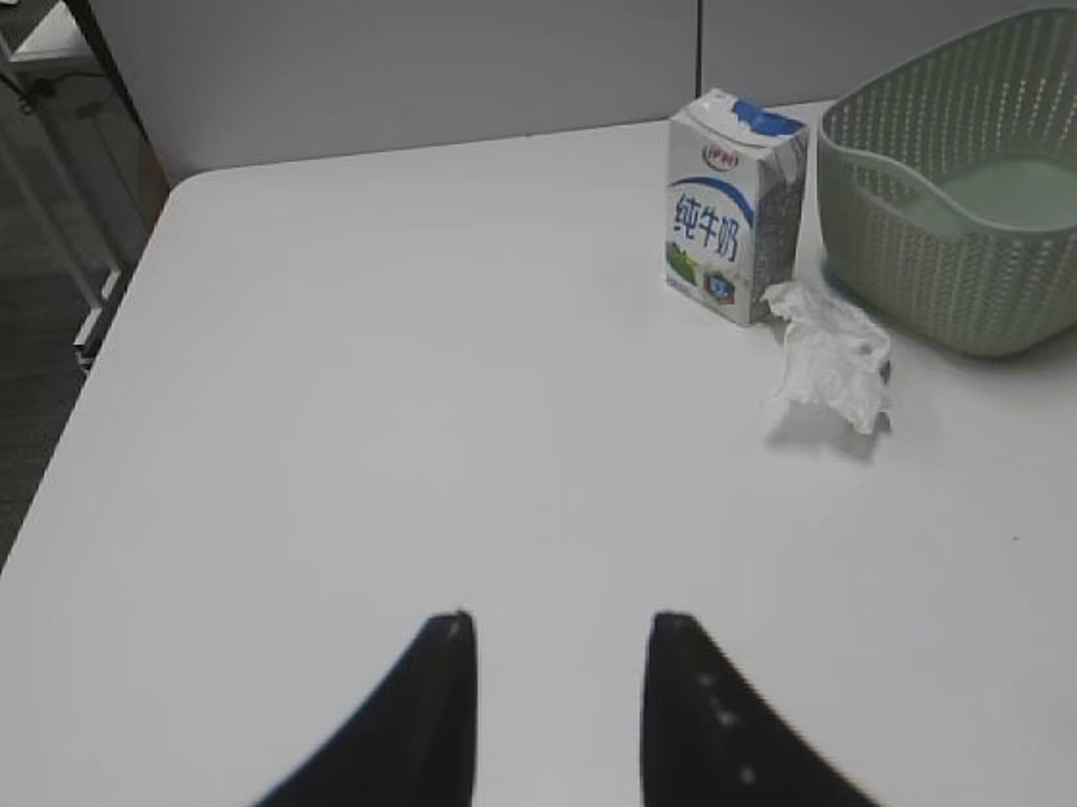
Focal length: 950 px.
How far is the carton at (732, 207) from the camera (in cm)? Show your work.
Physical size: about 11.4 cm
Endpoints: (723, 315), (741, 100)
Size in pixels = sqrt((741 - 723)^2 + (315 - 100)^2) = 216 px
Distance from the camera = focal length * physical size / size in pixels = 950 * 11.4 / 216 = 50.1 cm
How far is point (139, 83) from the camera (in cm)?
65.2
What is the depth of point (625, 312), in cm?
55.2
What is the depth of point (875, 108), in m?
0.545
